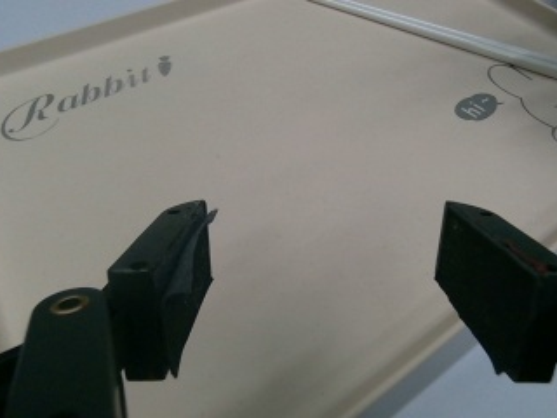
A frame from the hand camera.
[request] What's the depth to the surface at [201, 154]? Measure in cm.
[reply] Approximately 19.9 cm.
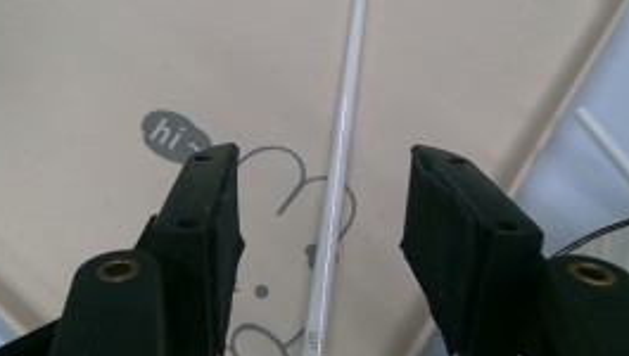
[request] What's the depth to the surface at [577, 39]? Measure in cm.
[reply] Approximately 21.8 cm.
